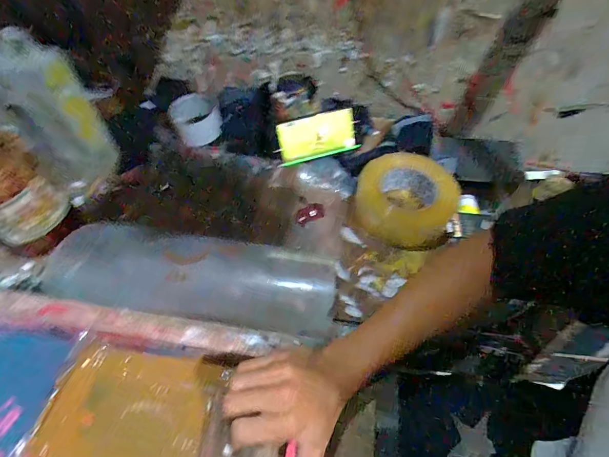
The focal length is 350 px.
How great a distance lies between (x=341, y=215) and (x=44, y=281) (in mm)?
394

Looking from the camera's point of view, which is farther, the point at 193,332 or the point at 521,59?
the point at 521,59

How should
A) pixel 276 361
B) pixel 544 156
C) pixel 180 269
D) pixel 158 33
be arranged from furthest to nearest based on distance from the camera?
pixel 544 156
pixel 158 33
pixel 180 269
pixel 276 361

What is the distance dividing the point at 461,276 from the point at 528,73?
384 millimetres

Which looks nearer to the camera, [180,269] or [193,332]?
[193,332]

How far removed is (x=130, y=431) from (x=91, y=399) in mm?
57

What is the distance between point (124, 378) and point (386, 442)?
30.7 cm

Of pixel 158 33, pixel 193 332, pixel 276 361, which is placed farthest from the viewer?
pixel 158 33

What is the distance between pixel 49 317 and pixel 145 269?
0.370 ft

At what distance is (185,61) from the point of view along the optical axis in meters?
0.597

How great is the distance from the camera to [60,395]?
375mm

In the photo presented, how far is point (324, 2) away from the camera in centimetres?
49.1

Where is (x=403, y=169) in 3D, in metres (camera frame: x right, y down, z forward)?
(0.152, -0.091, 0.536)

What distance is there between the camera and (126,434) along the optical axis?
36.4 centimetres

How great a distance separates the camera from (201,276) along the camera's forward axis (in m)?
0.429

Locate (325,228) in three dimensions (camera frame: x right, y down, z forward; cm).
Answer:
(3.1, 0.0, 51.5)

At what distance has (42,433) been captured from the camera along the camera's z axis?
0.355 meters

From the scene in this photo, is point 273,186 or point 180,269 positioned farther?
point 273,186

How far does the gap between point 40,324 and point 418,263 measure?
0.477 m

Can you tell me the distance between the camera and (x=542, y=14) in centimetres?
43.9

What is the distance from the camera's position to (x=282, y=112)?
55.0cm

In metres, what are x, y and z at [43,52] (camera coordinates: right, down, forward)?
(-0.325, -0.220, 0.434)

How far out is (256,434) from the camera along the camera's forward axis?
29.1 centimetres
